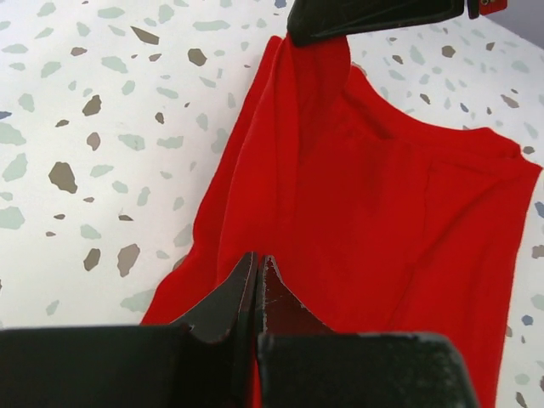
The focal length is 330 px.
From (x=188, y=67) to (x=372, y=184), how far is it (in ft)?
0.569

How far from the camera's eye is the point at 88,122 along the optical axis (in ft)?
0.762

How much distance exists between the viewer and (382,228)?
0.780 ft

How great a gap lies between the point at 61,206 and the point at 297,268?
15.5 centimetres

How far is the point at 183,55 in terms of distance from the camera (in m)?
0.270

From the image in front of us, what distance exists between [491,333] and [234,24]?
1.050 ft

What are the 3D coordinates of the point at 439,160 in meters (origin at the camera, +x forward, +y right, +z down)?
(0.263, 0.130, -0.037)

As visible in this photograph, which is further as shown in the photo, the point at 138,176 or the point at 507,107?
the point at 507,107

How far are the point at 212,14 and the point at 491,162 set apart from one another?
27.3 centimetres

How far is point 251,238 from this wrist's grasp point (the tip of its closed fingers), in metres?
0.011

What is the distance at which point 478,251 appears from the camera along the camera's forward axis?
0.249 meters

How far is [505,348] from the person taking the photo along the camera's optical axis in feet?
0.769

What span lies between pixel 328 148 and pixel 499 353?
18.6cm

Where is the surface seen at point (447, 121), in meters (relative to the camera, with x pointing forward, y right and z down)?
(0.304, 0.157, -0.079)

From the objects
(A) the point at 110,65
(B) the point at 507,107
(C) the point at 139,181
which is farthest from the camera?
(B) the point at 507,107

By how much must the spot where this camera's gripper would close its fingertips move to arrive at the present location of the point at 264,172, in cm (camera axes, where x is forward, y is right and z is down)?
(1.1, 0.2, -4.1)

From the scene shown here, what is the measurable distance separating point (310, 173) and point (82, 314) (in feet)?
0.560

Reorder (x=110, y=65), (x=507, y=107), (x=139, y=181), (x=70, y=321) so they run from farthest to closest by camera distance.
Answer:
(x=507, y=107), (x=110, y=65), (x=139, y=181), (x=70, y=321)

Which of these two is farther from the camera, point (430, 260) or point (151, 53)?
point (151, 53)

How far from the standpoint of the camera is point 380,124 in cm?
27.5

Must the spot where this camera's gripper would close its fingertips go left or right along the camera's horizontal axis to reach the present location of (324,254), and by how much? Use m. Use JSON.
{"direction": "right", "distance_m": 0.040}

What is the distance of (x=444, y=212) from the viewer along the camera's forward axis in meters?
0.255

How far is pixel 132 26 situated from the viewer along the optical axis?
0.886 feet

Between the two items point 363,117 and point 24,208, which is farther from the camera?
point 363,117

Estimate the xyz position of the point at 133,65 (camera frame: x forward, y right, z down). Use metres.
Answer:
(0.257, -0.112, -0.111)

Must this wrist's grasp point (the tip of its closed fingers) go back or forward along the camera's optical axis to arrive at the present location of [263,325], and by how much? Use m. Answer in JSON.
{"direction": "back", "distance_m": 0.074}

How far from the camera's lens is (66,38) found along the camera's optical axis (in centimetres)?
25.3
